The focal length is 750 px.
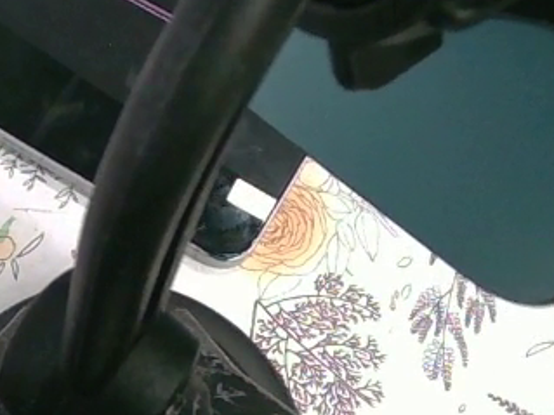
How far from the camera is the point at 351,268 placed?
25.5 cm

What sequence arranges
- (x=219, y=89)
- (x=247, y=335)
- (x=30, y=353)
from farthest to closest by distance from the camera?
(x=247, y=335) → (x=30, y=353) → (x=219, y=89)

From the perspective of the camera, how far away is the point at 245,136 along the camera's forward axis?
0.26 metres

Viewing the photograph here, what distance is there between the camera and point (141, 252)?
0.248ft

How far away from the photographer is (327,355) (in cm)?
24.0

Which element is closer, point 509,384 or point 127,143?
point 127,143

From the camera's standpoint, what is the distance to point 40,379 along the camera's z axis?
0.09 metres

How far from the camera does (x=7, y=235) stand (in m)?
0.23

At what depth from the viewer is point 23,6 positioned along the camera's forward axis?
25.7cm

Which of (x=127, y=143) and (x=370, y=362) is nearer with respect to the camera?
(x=127, y=143)

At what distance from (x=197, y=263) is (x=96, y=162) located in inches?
1.85

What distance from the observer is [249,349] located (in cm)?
22.9

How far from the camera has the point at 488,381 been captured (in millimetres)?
249

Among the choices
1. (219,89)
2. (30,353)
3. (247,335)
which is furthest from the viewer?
(247,335)

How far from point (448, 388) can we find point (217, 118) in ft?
0.64

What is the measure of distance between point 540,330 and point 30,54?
19.3cm

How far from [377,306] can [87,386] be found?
0.581ft

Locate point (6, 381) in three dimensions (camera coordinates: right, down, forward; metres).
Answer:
(-0.034, 0.022, 0.090)

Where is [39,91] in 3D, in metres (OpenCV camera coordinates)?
(-0.081, -0.040, 0.246)

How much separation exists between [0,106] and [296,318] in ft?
0.39

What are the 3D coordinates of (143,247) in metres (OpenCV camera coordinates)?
(-0.014, 0.004, 0.075)
